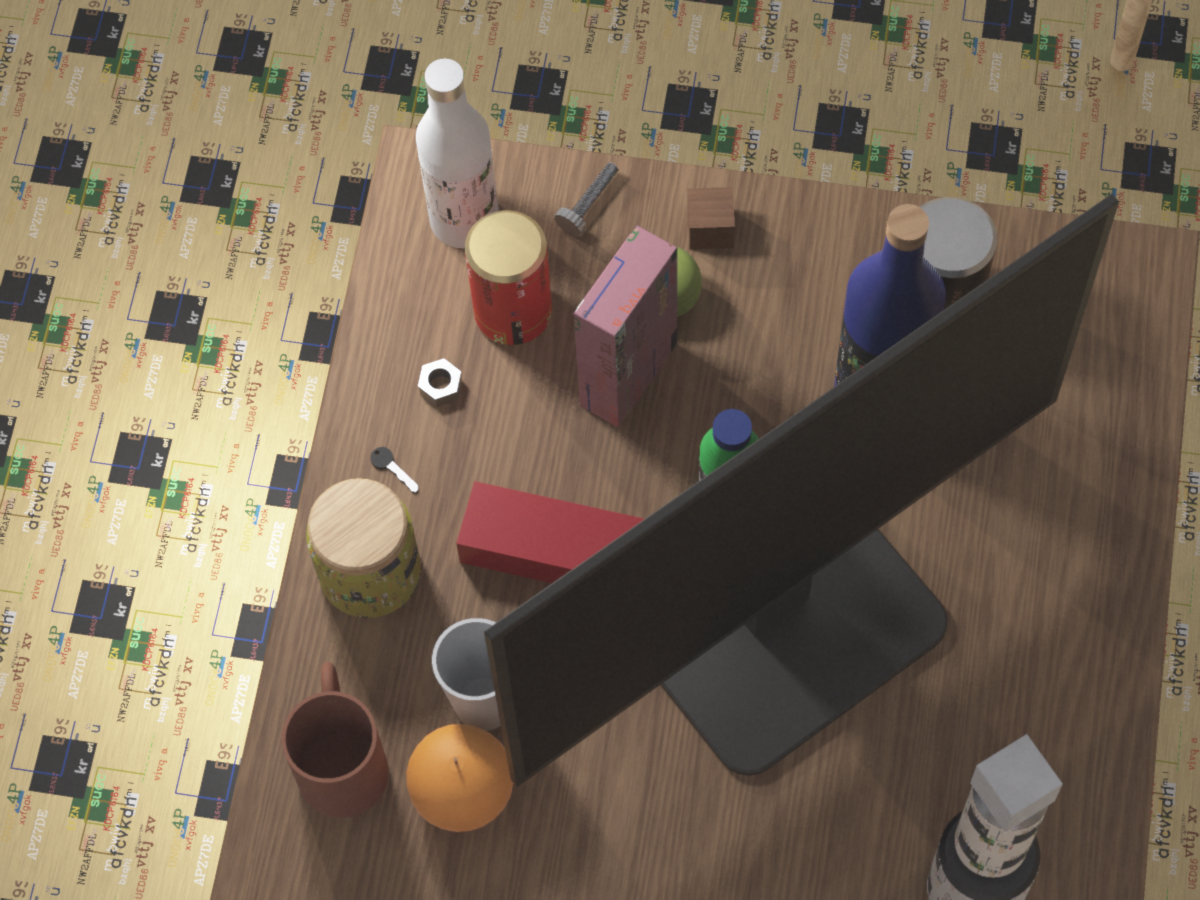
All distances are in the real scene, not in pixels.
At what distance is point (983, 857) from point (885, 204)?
63.9 centimetres

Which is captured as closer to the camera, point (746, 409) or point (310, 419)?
point (746, 409)

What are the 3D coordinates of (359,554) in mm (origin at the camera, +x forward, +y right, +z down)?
(2084, -186, 81)

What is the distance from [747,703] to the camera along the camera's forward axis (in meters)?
2.13

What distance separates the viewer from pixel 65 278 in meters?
3.12

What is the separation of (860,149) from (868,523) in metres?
1.18

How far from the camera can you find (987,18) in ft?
10.59

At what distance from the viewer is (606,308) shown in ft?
6.85

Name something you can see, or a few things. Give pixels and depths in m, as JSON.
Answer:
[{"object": "cube", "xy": [1016, 783], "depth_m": 1.813}, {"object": "bottle", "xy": [454, 156], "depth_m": 2.174}]

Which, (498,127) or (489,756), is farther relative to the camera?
(498,127)

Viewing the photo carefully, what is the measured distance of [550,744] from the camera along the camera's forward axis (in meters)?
1.98

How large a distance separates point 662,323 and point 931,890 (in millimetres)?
501

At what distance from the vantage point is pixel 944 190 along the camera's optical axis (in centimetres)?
313.6

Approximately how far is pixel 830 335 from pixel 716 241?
0.416ft

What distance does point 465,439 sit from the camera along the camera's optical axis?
2.24 metres

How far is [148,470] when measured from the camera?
9.892 feet

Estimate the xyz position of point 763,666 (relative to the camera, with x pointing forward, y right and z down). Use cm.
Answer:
(214.0, 13.0, 17.2)

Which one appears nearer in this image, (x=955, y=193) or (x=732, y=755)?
(x=732, y=755)
